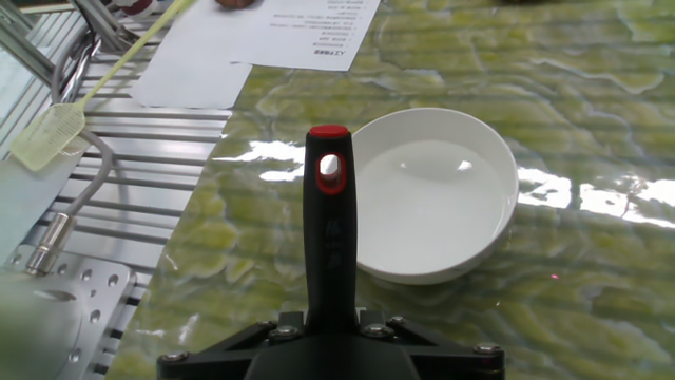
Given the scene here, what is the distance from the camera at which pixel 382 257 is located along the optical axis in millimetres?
467

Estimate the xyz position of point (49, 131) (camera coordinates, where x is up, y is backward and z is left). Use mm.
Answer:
(89, -785, 478)

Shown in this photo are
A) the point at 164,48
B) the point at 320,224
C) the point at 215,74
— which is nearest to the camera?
the point at 320,224

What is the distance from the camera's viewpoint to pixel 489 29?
0.63m

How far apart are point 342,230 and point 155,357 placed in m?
0.45

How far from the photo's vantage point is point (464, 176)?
49.3 cm

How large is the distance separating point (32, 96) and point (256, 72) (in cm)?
59.8

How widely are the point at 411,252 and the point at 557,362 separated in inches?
6.12

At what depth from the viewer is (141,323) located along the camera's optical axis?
55.6 centimetres

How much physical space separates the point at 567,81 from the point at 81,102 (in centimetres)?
73.6

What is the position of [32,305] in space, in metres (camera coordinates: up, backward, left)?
(-0.131, -0.524, 0.338)

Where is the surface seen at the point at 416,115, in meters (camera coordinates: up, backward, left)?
(0.073, -0.495, -0.078)

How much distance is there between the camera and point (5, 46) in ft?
2.66

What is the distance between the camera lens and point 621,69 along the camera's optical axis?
539mm

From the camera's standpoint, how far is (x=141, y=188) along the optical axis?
672mm

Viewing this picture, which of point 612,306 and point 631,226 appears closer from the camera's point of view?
point 612,306

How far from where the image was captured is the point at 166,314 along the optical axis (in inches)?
21.75

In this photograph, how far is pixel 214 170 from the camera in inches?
25.53

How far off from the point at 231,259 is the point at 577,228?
37.5 centimetres

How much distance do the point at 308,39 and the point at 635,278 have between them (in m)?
0.53

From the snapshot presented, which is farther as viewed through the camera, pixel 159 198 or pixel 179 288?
pixel 159 198

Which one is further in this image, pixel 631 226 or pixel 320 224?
pixel 631 226

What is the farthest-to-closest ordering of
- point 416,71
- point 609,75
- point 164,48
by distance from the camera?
point 164,48 > point 416,71 > point 609,75
